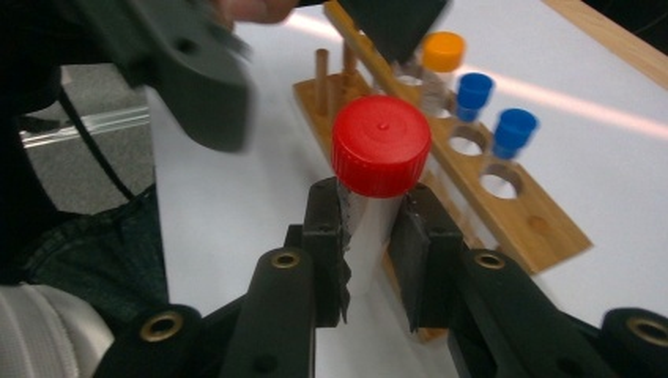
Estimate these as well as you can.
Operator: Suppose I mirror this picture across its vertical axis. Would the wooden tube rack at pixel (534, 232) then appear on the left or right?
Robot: left
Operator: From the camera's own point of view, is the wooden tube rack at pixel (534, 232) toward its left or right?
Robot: right
